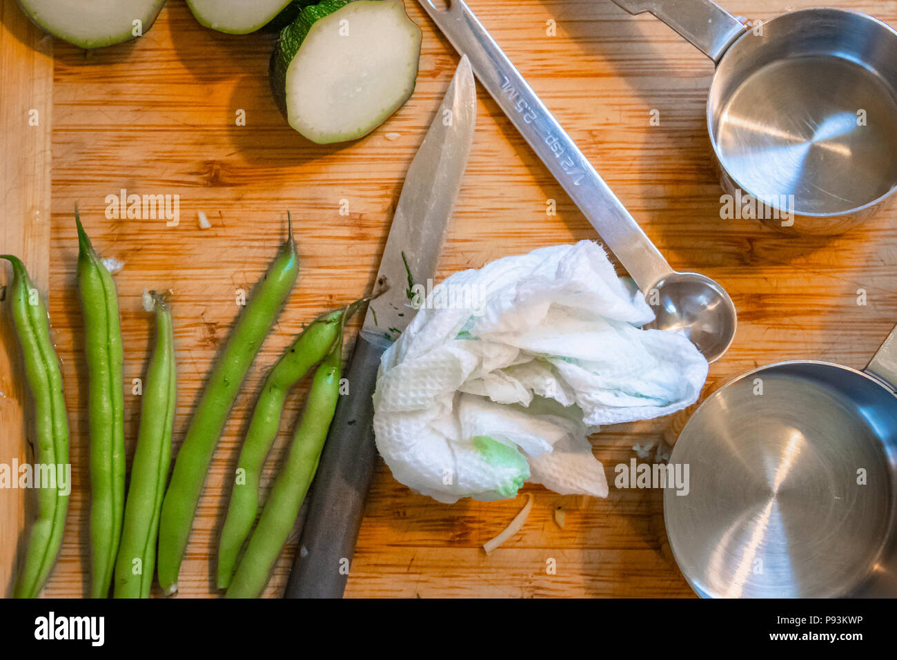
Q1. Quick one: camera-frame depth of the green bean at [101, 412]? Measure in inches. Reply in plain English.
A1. The camera is separated from the green bean at [101, 412] by 10.6 in.

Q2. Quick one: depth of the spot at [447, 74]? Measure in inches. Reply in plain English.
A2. The camera is separated from the spot at [447, 74] by 11.0 in.

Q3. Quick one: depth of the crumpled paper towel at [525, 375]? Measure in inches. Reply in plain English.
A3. The camera is separated from the crumpled paper towel at [525, 375] by 10.1 in.

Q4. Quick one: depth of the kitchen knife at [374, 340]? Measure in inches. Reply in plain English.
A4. The camera is separated from the kitchen knife at [374, 340] by 10.7 in.

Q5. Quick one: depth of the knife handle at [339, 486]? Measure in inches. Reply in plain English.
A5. The camera is separated from the knife handle at [339, 486] by 10.5 in.

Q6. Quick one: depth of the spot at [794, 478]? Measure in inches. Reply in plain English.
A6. The camera is separated from the spot at [794, 478] by 10.4 in.

